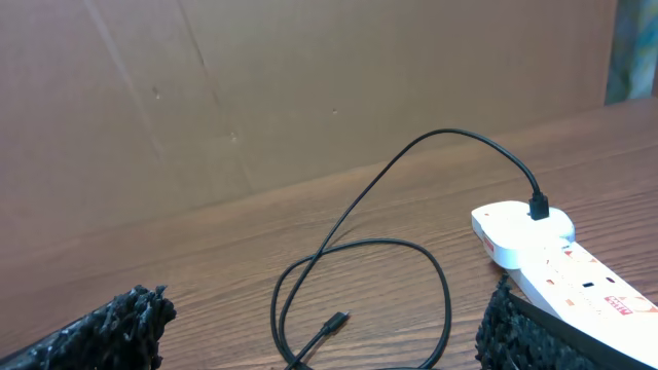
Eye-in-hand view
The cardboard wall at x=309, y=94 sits 582 millimeters from the camera.
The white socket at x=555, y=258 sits 286 millimeters from the camera.
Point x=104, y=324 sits 71 millimeters from the camera.
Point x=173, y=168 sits 635 millimeters from the camera.
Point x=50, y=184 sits 645 millimeters from the camera.
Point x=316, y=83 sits 574 millimeters from the camera.
